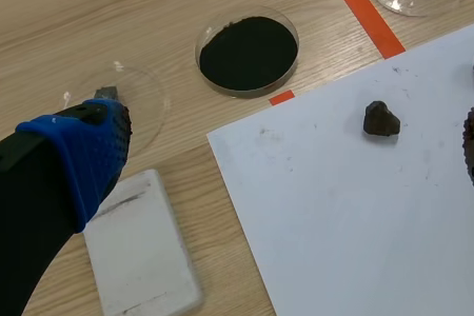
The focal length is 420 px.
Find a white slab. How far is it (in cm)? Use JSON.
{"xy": [138, 257], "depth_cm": 27.7}
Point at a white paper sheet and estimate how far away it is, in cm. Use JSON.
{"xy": [396, 221], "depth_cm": 28.4}
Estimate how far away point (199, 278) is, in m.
0.280
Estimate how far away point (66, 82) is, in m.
0.365
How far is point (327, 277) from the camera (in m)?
0.272
